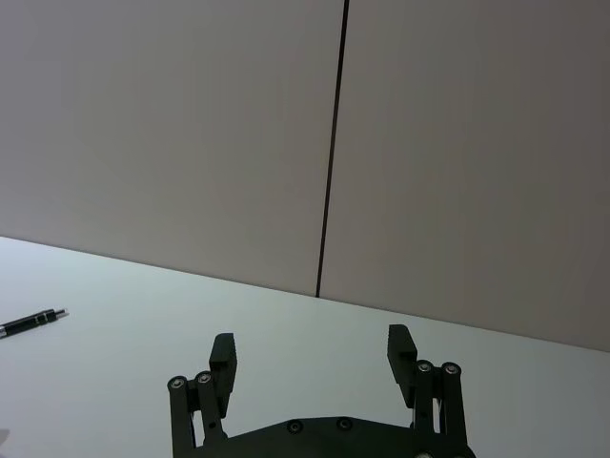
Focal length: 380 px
1. is the spot at (592, 372) closer than 11 in to the camera
No.
2. Would you say the spot at (430, 373) is behind the spot at (290, 361), depth-wise, from the camera's view?
No.
3. Could you check which is nearer to the camera, the spot at (87, 318) or the spot at (292, 31)?
spot at (292, 31)
4. From the spot at (290, 361), how far is the spot at (87, 318)? I need it in inches. A rough figure will do. Digits only.
9
5. How far is the spot at (209, 346) from me, looking through this camera? I need it in inches. A rough figure will do. Digits only.
15
6. Using depth, how far is the spot at (592, 372) from the spot at (430, 373)? I need it in inches. A rough figure will do. Digits only.
14
7. Where along the depth axis is the spot at (128, 320), counting from the camera? I need it in inches. A rough figure will do. Digits only.
16
8. What's the spatial distance between the spot at (292, 31) and the spot at (209, 346)? I need it in inches. A rough figure will do. Digits only.
12
